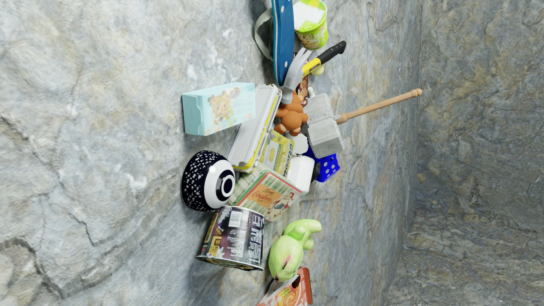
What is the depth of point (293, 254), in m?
1.03
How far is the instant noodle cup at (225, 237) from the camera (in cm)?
79.7
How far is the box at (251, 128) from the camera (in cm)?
85.7
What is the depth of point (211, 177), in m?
0.72
